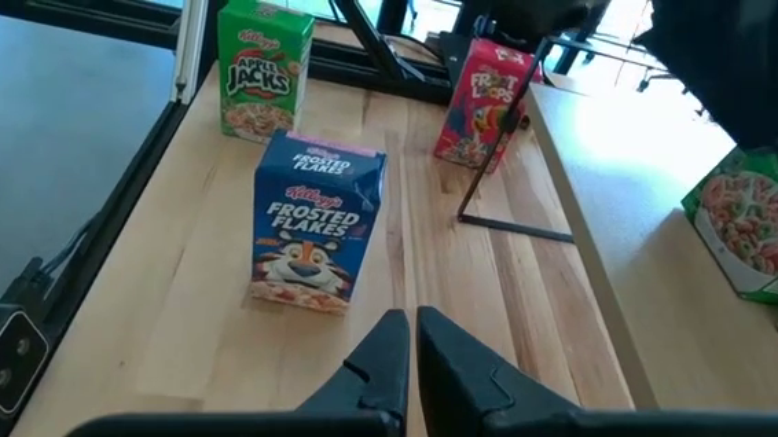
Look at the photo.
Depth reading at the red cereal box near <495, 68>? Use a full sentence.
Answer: The camera is separated from the red cereal box near <495, 68> by 43 cm.
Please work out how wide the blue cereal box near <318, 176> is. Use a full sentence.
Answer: The real-world width of the blue cereal box near <318, 176> is close to 7 cm.
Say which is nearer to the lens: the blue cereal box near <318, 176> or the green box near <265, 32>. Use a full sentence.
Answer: Looking at the blue cereal box near <318, 176> and the green box near <265, 32>, what sits nearer the lens is the blue cereal box.
